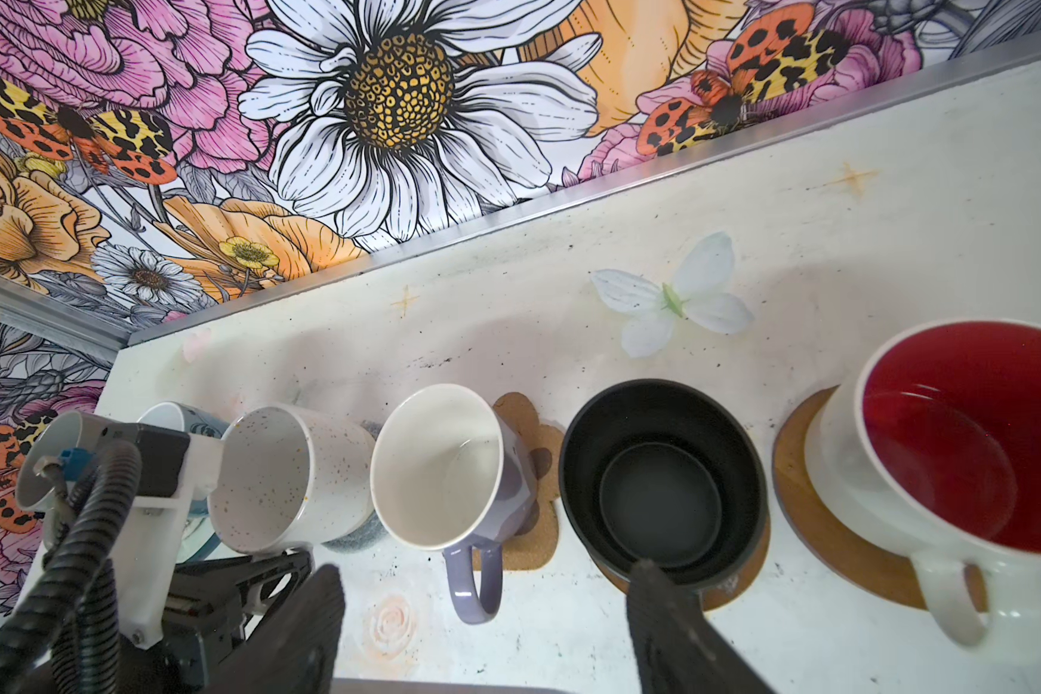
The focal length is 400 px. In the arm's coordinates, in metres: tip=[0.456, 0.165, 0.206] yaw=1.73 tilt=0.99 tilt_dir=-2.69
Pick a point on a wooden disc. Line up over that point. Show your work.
Wooden disc: pixel (880, 570)
Going straight down, the gripper lands at: (604, 574)
Offset right in the image ≈ 0.139 m
Offset up in the image ≈ 0.002 m
Image right, in the arm's axes = (cos(yaw), sin(yaw)) = (cos(1.73), sin(1.73)) = (-0.159, 0.987)
Image up, in the arm's axes = (-sin(yaw), cos(yaw)) = (-0.987, -0.159)
Move = offset right * image right + offset up * image up = 0.139 * (-0.159, 0.987) + 0.002 * (-0.987, -0.159) = (-0.024, 0.137) m
Goal = tip + move = (0.456, 0.165) + (-0.024, 0.137) = (0.432, 0.302) m
Distance to move = sqrt((-0.024)^2 + 0.137^2) = 0.139 m
Lined up to begin with (within 0.02 m)? 0.139 >= 0.02, so no
